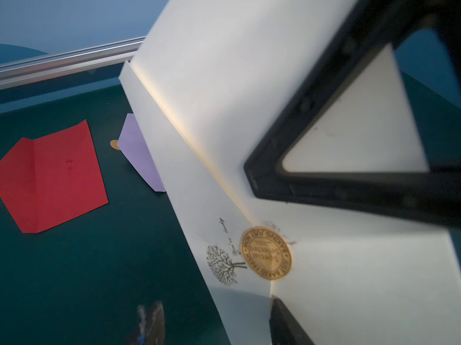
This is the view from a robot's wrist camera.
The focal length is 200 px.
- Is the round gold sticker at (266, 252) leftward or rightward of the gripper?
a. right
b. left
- a
